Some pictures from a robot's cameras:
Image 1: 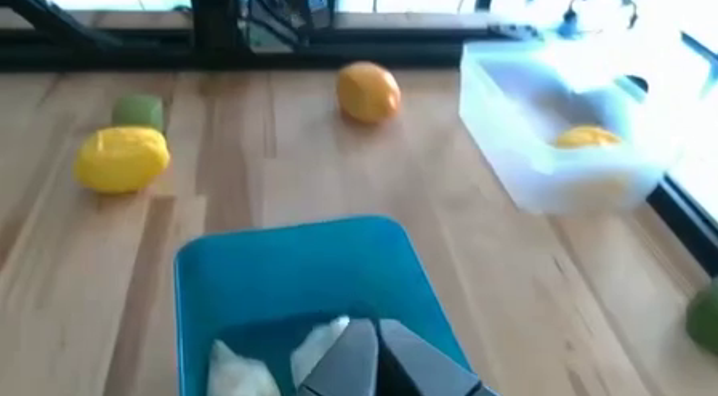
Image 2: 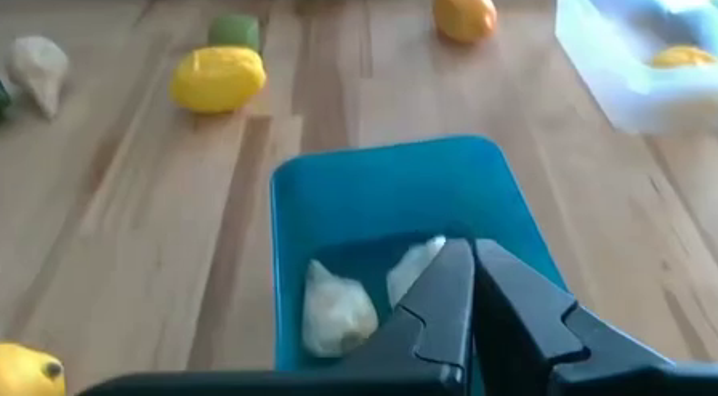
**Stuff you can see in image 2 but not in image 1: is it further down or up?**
Down.

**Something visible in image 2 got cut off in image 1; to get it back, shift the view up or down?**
Down.

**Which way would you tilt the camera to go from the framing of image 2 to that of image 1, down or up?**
Up.

